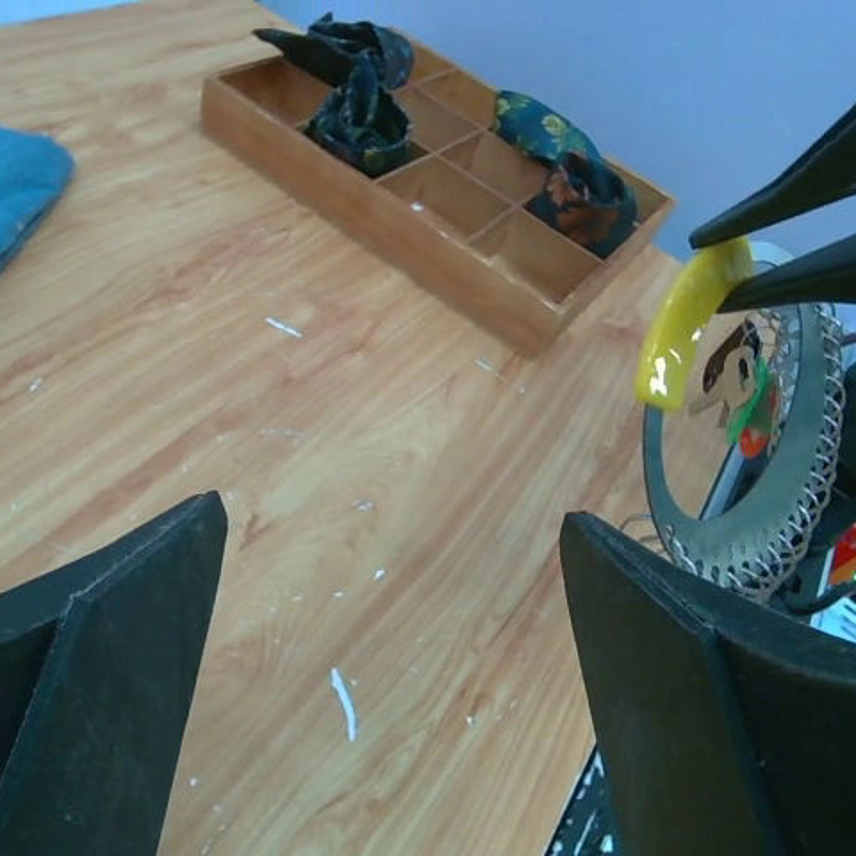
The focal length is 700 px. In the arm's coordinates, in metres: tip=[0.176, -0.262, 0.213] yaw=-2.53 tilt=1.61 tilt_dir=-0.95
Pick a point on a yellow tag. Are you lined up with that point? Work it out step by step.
Yellow tag: at (716, 268)
Spot straight below the gripper: (271, 784)
Error right in the image ~ 0.096 m
Error up in the image ~ 0.099 m
Image right, in the arm's axes = (cos(yaw), sin(yaw)) = (cos(-2.53), sin(-2.53)) = (-0.819, -0.574)
Image up, in the arm's axes = (-sin(yaw), cos(yaw)) = (0.574, -0.819)
Move = error right * image right + error up * image up = 0.096 * (-0.819, -0.574) + 0.099 * (0.574, -0.819) = (-0.022, -0.136) m
Goal = tip + move = (0.176, -0.262) + (-0.022, -0.136) = (0.154, -0.398) m
Length of the move = sqrt((-0.022)**2 + (-0.136)**2) = 0.138 m
Lined up (within 0.02 m)? 0.138 >= 0.02, so no
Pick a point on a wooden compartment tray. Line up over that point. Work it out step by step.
Wooden compartment tray: at (439, 239)
Spot straight below the gripper: (271, 784)
Error right in the image ~ 0.066 m
Error up in the image ~ 0.362 m
Image right, in the arm's axes = (cos(yaw), sin(yaw)) = (cos(-2.53), sin(-2.53)) = (-0.819, -0.574)
Image up, in the arm's axes = (-sin(yaw), cos(yaw)) = (0.574, -0.819)
Move = error right * image right + error up * image up = 0.066 * (-0.819, -0.574) + 0.362 * (0.574, -0.819) = (0.154, -0.334) m
Goal = tip + move = (0.176, -0.262) + (0.154, -0.334) = (0.330, -0.596) m
Length of the move = sqrt(0.154**2 + (-0.334)**2) = 0.368 m
Already lined up (within 0.02 m)? 0.368 >= 0.02, so no
